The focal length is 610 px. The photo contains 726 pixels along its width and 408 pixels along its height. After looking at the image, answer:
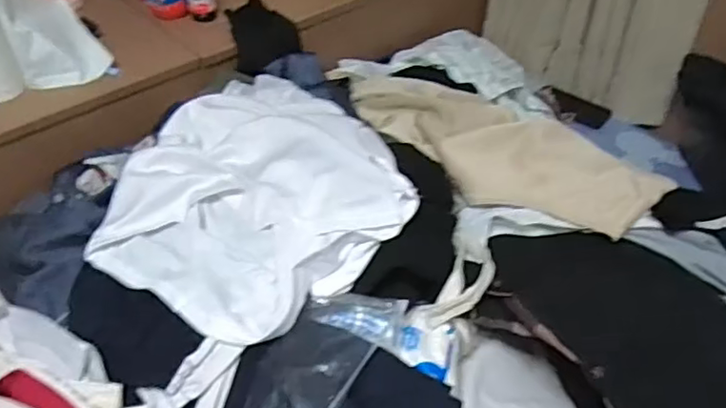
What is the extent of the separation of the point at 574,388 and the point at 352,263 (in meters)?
0.33

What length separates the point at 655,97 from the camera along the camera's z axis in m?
1.26

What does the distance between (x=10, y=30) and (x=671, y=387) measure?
0.98 metres

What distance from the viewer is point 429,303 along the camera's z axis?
2.131 ft

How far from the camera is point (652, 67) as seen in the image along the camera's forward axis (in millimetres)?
1233

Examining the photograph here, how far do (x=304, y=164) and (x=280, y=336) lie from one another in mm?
229

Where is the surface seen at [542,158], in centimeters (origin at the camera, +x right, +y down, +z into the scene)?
(24.1, -6.1, 81.8)

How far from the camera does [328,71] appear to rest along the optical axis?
46.45 inches

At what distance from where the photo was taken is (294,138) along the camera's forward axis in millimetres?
789

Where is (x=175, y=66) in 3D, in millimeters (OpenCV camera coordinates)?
(-304, -223, 988)

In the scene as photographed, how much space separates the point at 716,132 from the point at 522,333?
718mm

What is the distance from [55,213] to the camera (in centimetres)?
75.3

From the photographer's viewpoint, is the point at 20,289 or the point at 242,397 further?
the point at 20,289

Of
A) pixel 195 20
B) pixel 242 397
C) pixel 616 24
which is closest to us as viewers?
pixel 242 397

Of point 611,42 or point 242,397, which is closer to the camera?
point 242,397

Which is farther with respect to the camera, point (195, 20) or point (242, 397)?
point (195, 20)

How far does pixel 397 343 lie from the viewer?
0.62 metres

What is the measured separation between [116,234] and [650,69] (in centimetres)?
106.3

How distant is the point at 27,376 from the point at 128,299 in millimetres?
120

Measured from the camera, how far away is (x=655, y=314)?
741 mm

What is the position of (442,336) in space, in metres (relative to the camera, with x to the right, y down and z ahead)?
(0.083, 0.138, 0.631)

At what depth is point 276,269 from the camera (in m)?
0.66

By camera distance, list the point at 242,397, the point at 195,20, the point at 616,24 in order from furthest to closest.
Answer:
the point at 616,24 > the point at 195,20 > the point at 242,397
